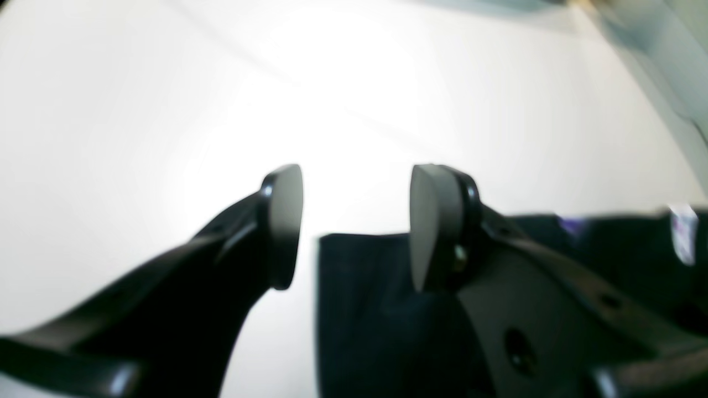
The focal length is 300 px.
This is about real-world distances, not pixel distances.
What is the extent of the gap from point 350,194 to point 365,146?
62 mm

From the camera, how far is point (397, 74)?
15.00 inches

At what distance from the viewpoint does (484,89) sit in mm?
401

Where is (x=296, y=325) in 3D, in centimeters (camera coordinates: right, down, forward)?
(-4.5, 8.7, 21.2)

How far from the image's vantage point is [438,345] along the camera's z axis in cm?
21.9

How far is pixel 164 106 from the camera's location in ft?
0.95

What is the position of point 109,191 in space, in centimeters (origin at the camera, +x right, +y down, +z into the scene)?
(-19.8, -0.8, 23.5)

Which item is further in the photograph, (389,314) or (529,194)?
(529,194)

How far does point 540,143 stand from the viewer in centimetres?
37.5

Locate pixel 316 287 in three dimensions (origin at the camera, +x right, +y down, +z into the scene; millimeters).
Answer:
(-33, 64, 228)

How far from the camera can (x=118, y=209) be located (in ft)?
0.75

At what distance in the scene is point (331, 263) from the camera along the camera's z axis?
0.24m

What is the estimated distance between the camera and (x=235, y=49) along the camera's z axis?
351mm

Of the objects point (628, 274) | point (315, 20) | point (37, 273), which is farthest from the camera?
point (315, 20)

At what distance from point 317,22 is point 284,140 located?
0.723 ft

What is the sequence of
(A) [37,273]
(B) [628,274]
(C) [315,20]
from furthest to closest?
(C) [315,20]
(B) [628,274]
(A) [37,273]

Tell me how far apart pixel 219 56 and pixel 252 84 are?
0.06 meters

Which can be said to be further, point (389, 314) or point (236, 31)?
point (236, 31)

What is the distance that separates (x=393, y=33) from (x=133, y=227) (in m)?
0.39

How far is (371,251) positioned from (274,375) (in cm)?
10.9

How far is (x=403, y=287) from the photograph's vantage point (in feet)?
0.77

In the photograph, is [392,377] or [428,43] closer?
[392,377]

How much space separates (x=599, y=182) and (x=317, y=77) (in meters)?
0.37
